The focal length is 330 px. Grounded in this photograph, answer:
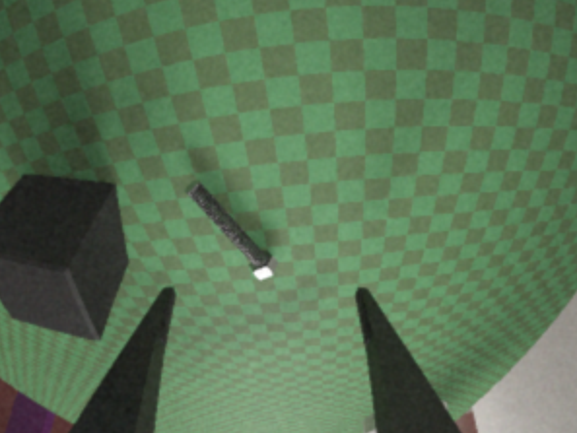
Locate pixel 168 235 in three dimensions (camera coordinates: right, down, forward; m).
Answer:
(-0.045, 0.007, 0.120)

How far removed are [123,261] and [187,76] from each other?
77 mm

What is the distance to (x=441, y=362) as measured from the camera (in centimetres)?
20.1

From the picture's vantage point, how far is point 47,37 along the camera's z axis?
6.9cm

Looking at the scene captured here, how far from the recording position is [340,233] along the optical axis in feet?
0.397

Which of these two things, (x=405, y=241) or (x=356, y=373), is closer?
(x=405, y=241)

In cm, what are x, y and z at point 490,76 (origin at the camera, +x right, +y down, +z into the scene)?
(6.0, -4.2, 8.1)

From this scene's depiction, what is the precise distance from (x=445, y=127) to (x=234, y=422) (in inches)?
12.53

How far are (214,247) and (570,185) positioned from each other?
15.0cm

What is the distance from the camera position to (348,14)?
0.240 ft

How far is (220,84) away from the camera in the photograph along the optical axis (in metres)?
0.085

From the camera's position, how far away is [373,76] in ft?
0.275

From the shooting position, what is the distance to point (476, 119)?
0.091 meters

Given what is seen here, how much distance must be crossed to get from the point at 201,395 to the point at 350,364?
0.412ft

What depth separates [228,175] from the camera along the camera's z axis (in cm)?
10.4
